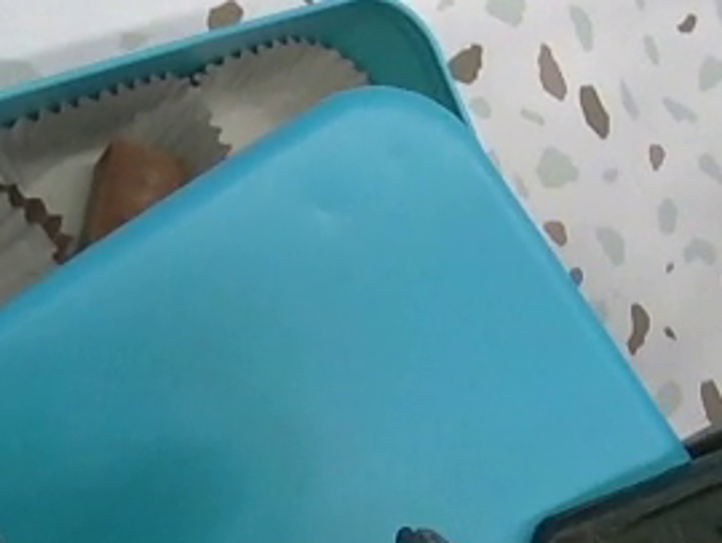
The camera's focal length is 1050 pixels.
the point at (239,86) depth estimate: 11.1 in
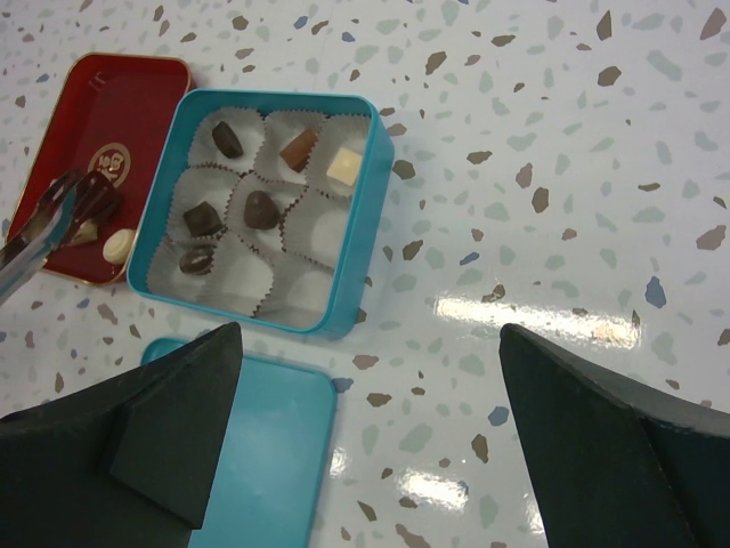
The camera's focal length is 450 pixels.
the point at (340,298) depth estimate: 12.7 in
